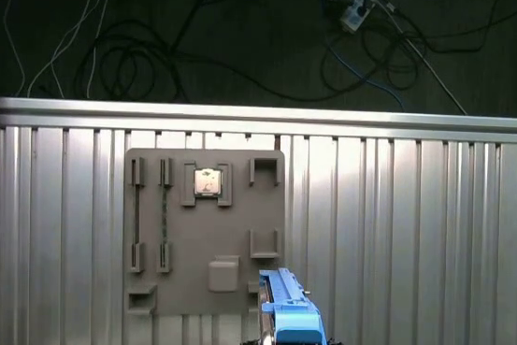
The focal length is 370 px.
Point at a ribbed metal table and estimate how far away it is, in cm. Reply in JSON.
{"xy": [423, 254], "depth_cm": 51.7}
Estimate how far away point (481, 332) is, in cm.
52.4
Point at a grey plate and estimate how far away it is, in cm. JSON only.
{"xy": [204, 233], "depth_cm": 48.5}
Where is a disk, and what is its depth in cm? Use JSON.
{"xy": [292, 307], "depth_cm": 15.5}
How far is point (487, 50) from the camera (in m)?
1.370
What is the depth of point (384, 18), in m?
1.336
